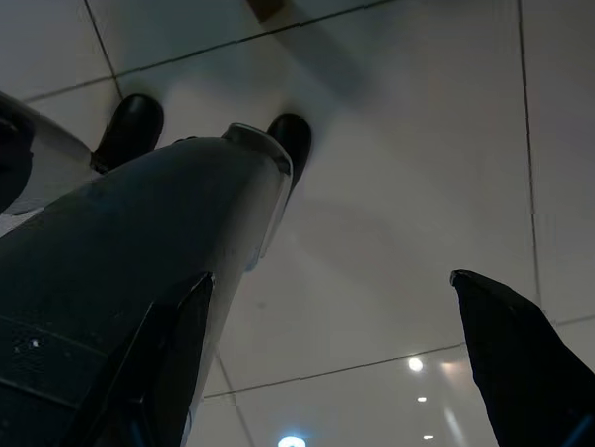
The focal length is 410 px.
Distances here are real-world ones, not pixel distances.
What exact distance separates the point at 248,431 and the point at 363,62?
2.350 feet

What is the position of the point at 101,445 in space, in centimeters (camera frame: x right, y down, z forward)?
(-3.0, 3.4, 6.2)

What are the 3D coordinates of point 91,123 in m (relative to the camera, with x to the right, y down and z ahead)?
(-0.305, -0.148, 0.597)

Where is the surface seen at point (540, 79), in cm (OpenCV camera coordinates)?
(34.9, -20.7, 57.3)

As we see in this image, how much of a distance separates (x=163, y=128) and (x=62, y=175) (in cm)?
25.2

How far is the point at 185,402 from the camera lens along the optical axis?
90 mm

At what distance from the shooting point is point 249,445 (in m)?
0.813

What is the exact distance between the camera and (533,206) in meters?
0.632

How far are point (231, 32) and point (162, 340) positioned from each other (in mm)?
569

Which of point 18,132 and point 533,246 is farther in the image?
point 533,246

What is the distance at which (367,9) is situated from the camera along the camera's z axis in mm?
552

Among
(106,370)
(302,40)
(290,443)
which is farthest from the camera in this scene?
(290,443)

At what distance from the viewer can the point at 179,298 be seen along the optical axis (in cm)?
8.8

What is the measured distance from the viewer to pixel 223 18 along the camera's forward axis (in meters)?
0.557

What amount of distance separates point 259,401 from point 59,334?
0.773 metres

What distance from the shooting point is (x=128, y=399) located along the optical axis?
2.64 inches

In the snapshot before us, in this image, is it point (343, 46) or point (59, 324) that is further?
point (343, 46)

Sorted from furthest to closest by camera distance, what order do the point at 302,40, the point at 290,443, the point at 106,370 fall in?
the point at 290,443 > the point at 302,40 > the point at 106,370

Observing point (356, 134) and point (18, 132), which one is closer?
point (18, 132)

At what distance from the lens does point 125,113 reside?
0.570 m

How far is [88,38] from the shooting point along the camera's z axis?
0.571 meters

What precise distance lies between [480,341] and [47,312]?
105 mm

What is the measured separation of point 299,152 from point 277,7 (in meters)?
0.197
